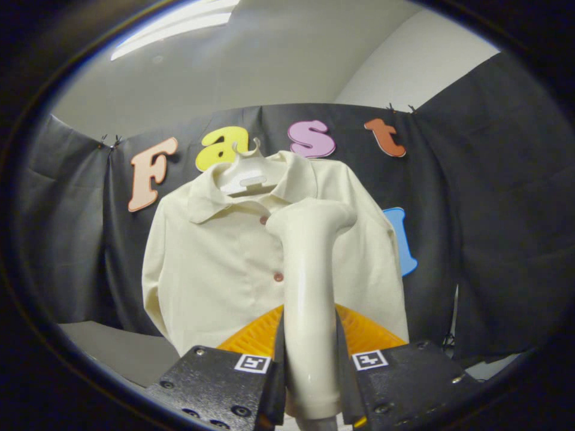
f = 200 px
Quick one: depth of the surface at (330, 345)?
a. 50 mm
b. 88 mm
b. 88 mm
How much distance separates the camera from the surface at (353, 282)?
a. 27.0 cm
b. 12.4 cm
a. 27.0 cm
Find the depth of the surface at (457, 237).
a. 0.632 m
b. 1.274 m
a. 0.632 m
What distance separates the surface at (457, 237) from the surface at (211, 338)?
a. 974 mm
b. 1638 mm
a. 974 mm
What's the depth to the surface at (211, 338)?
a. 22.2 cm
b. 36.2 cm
a. 22.2 cm
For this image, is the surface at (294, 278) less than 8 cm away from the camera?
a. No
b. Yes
a. No
